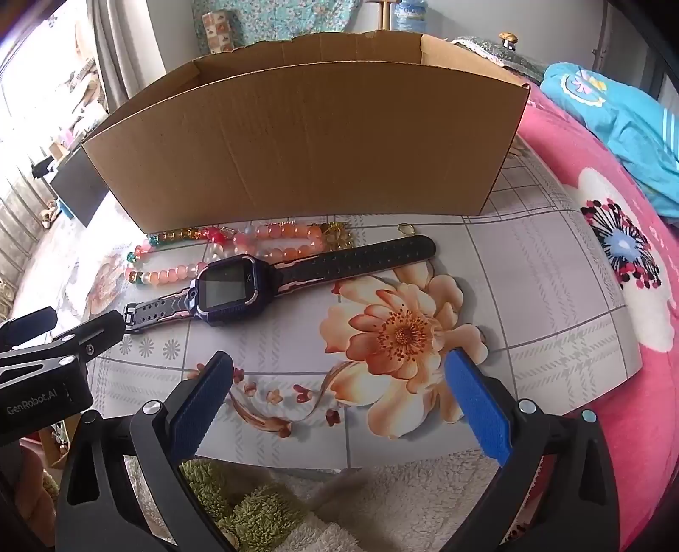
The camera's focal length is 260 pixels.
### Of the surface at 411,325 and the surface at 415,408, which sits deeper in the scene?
surface at 411,325

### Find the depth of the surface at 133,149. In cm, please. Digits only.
12.2

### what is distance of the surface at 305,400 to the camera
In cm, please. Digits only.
12.8

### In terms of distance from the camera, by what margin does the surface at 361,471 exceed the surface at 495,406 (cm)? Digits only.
4.2

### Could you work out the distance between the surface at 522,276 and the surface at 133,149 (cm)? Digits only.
28.8

